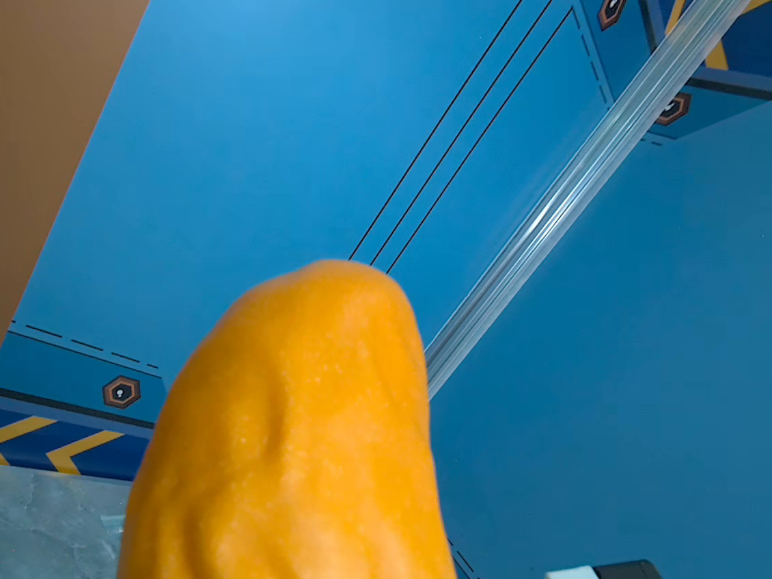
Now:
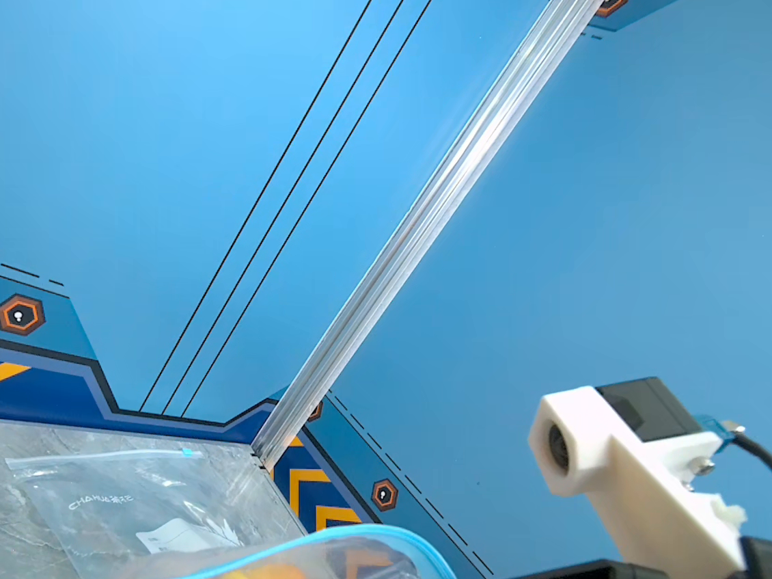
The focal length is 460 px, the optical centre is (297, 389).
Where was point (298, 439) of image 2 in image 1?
hidden
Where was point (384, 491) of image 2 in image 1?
hidden
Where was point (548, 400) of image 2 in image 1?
moved
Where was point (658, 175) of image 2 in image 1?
[719, 279]
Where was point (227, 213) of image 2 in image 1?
hidden
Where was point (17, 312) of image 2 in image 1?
[119, 390]
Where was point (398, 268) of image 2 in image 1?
[455, 348]
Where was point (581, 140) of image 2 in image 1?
[639, 239]
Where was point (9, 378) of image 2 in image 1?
[106, 443]
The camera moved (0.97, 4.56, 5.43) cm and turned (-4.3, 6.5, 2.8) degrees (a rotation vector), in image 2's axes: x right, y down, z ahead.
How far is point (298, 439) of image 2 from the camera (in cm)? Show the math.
Match in image 1: hidden, so can't triangulate
Depth by eye ≈ 83.2 cm
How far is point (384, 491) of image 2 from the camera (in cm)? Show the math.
Match in image 1: hidden, so can't triangulate
Depth by eye ≈ 71.1 cm
